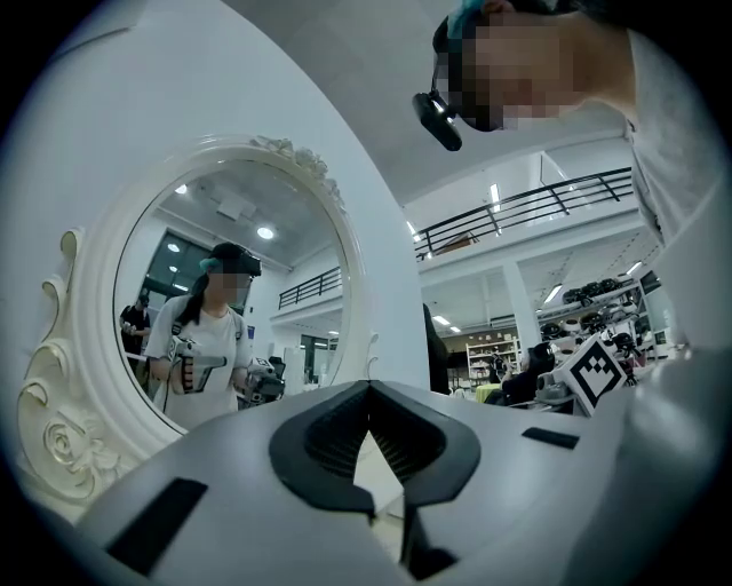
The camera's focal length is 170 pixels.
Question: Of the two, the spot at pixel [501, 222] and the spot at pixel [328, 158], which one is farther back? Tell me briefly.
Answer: The spot at pixel [501, 222] lies farther out.

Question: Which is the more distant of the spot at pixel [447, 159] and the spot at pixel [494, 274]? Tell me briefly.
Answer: Probably the spot at pixel [447, 159].

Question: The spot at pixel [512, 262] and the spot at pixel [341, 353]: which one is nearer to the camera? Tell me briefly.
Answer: I'd say the spot at pixel [341, 353].

